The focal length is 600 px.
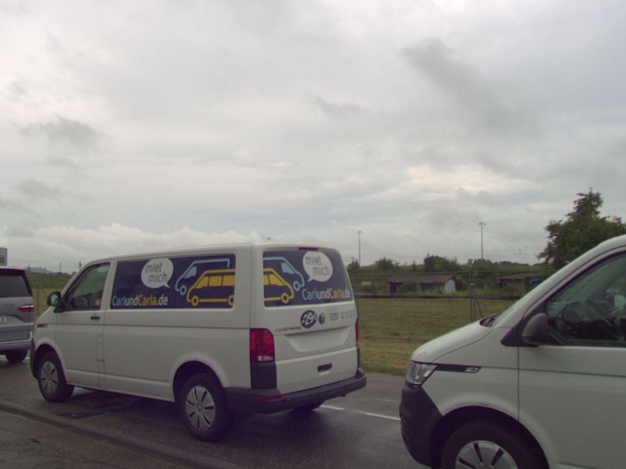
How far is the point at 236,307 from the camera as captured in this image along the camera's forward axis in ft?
18.6

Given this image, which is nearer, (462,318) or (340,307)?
(462,318)

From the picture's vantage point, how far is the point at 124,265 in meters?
6.84

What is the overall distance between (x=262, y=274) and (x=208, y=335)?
824 mm

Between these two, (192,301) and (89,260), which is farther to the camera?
(89,260)

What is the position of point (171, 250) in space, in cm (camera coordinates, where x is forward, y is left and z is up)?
(638, 154, -17)

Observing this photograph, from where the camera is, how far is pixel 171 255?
640cm

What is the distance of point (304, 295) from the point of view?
19.6 ft

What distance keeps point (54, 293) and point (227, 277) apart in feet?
9.65

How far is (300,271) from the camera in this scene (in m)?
6.01

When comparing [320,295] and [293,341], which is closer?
[293,341]

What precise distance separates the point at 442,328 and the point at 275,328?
4.95 ft

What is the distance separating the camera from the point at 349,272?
22.5 feet

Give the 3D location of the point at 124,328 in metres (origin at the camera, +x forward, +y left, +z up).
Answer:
(6.60, 2.14, -1.04)

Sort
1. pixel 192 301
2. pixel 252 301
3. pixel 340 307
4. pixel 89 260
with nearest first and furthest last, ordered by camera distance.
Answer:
1. pixel 252 301
2. pixel 192 301
3. pixel 340 307
4. pixel 89 260

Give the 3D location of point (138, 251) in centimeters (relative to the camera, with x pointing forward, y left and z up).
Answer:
(676, 201, -18)

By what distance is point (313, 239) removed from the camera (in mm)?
6338

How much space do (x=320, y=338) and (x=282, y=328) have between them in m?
0.64

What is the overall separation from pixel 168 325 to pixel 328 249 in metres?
1.91

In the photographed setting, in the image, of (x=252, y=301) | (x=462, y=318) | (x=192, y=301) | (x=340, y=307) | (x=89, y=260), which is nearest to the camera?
(x=462, y=318)

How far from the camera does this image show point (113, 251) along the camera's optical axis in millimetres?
7313

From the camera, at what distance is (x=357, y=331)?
6.69 meters

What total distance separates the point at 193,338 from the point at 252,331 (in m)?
0.76
